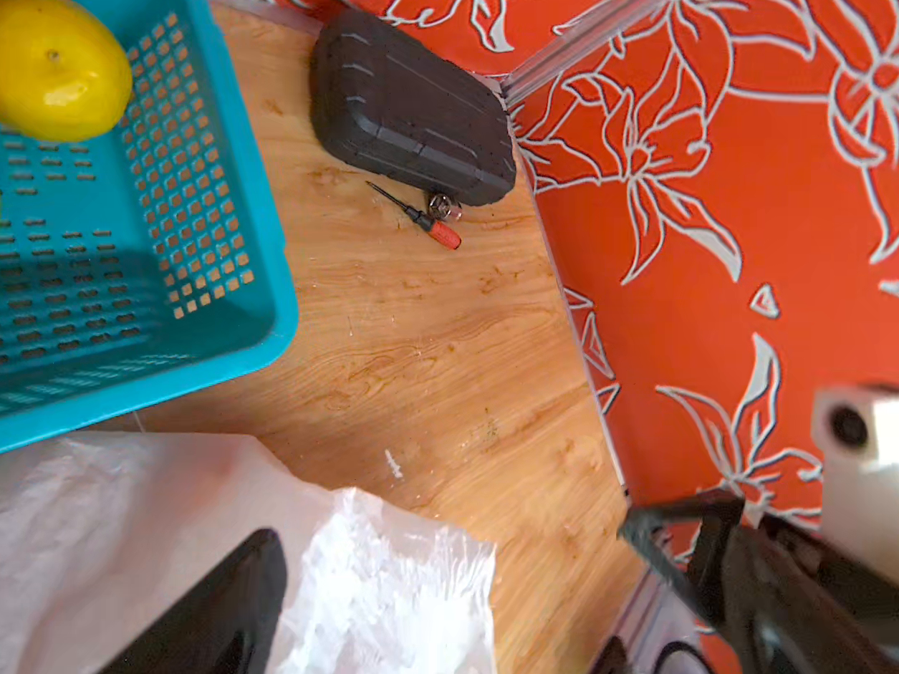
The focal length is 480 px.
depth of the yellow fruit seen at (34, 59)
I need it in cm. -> Looks like 25.2cm.
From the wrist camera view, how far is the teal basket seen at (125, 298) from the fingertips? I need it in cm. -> Estimated at 32.6cm.
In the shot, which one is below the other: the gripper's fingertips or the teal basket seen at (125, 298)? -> In the shot, the gripper's fingertips are below the teal basket seen at (125, 298).
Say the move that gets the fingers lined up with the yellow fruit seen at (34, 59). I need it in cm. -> Jog 24.2cm left and 7.0cm up.
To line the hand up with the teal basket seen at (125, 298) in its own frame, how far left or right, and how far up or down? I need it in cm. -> Move 23.9cm left and 6.3cm down.
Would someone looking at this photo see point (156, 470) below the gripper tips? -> No.
